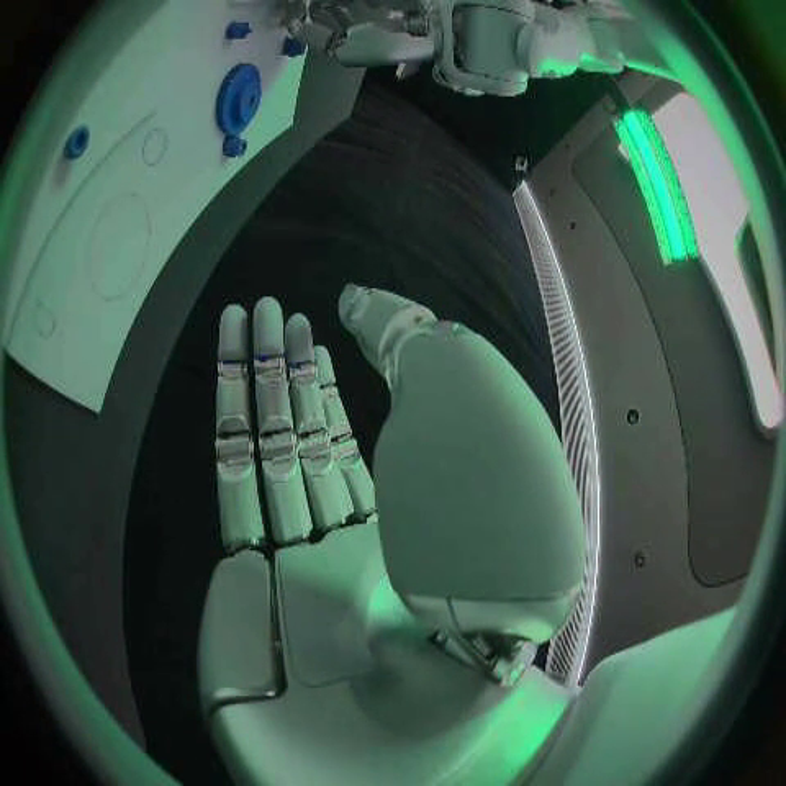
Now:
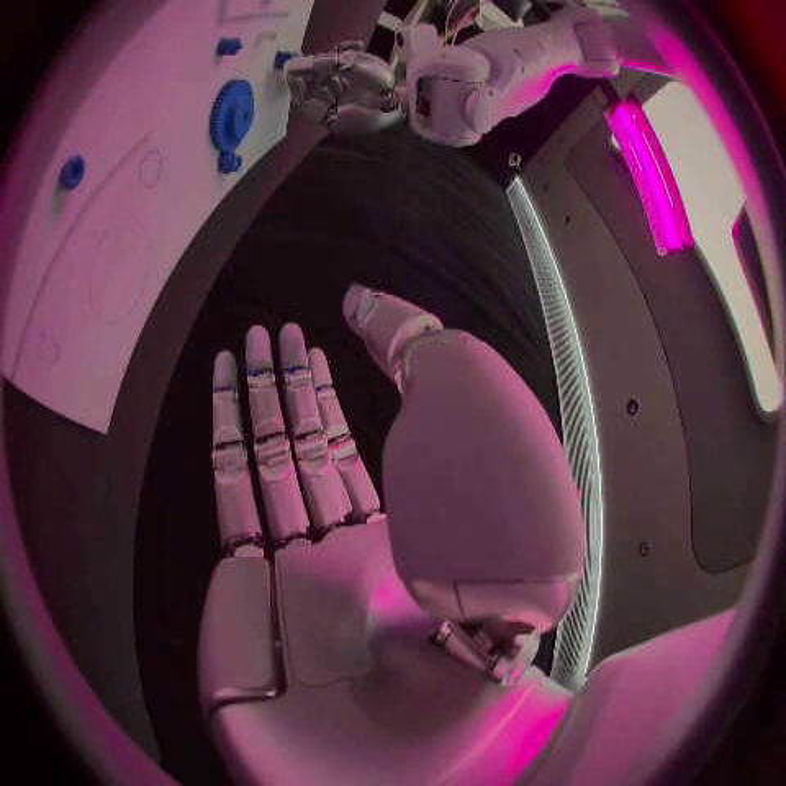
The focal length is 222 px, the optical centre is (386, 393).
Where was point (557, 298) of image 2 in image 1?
[560, 303]
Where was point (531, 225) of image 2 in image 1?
[536, 229]
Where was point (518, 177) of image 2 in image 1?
[524, 181]
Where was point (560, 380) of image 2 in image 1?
[561, 384]
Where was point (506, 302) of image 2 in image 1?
[509, 304]
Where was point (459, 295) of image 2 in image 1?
[461, 295]
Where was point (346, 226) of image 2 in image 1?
[350, 221]
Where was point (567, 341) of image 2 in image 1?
[569, 345]
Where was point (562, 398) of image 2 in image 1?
[562, 401]
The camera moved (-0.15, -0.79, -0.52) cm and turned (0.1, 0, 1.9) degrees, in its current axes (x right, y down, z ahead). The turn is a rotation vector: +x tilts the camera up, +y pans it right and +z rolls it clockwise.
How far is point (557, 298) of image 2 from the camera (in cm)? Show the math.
Same point in image 1: (560, 303)
Lens distortion: too large to triangulate
Estimated depth ≈ 122.7 cm
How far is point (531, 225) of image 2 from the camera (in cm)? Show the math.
Same point in image 1: (536, 229)
Lens distortion: too large to triangulate
Estimated depth ≈ 153.1 cm
